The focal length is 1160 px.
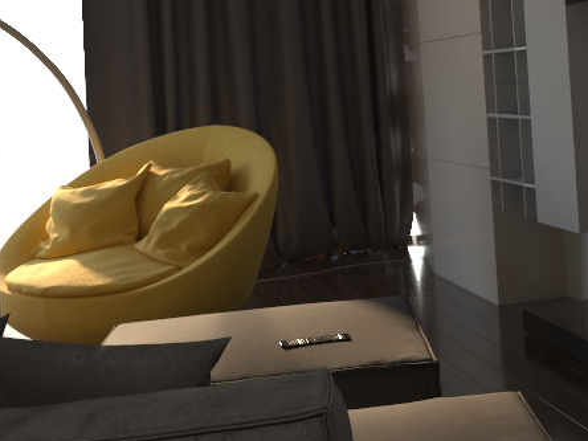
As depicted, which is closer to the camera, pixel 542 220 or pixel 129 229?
pixel 542 220

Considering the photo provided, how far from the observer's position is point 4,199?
781cm

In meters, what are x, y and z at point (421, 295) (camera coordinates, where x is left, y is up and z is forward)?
(-0.69, -0.42, 6.43)

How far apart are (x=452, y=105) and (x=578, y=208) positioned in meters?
1.77

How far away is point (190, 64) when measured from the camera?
7.69 metres

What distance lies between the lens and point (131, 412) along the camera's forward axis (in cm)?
204

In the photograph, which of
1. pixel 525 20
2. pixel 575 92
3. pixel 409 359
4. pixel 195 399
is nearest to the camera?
pixel 195 399

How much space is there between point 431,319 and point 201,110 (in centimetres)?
255

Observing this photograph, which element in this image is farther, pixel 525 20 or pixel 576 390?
pixel 525 20

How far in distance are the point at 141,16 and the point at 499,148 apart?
278cm

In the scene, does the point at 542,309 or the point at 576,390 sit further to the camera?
the point at 542,309

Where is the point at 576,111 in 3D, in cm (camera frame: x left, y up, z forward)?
(-116, 44, 474)

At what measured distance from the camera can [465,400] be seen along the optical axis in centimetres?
290

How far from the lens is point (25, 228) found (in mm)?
6387

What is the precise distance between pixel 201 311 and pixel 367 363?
2.09 meters

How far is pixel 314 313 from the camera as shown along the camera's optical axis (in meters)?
3.99

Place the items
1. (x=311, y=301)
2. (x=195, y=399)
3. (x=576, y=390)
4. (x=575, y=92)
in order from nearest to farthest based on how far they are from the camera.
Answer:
(x=195, y=399)
(x=576, y=390)
(x=575, y=92)
(x=311, y=301)

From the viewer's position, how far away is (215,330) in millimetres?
3863

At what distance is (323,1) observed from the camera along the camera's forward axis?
7.76 meters

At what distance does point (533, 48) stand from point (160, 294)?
1946mm

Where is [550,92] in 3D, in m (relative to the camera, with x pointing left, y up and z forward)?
(-1.09, 0.55, 4.95)

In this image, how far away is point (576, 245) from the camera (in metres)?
5.81

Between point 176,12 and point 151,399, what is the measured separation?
229 inches
